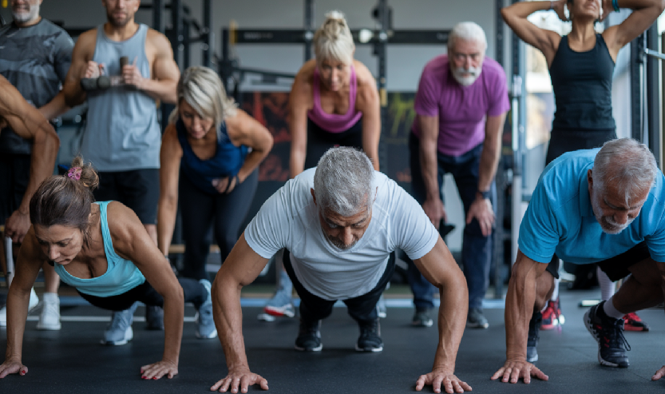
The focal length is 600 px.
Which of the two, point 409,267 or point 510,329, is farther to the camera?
point 409,267

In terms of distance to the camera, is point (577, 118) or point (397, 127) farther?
point (397, 127)

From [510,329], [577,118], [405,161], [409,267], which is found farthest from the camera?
[405,161]

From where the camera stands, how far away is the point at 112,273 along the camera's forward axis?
2.00 meters

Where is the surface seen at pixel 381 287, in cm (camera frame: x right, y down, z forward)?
(18, 33, 220)

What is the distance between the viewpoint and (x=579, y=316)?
3.33m

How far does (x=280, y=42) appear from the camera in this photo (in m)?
4.61

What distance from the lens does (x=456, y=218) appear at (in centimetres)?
684

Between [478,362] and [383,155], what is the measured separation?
204cm

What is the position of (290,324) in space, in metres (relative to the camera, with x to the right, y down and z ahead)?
(-0.22, 0.66, 3.08)

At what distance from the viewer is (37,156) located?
248cm

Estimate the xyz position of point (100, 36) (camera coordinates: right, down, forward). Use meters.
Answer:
(-1.14, -0.79, 2.93)

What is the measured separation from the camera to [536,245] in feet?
6.00

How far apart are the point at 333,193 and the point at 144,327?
1807mm

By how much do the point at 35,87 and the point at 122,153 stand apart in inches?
24.5

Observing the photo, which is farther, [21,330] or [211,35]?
[211,35]

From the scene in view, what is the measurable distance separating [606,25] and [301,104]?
363 centimetres

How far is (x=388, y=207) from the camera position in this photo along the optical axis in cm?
177

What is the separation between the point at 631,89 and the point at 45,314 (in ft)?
11.1

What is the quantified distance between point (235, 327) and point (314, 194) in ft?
1.55

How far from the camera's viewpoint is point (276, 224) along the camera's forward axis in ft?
5.77

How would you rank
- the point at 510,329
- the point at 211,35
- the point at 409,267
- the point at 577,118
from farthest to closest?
the point at 211,35
the point at 409,267
the point at 577,118
the point at 510,329

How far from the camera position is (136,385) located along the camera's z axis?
71.6 inches
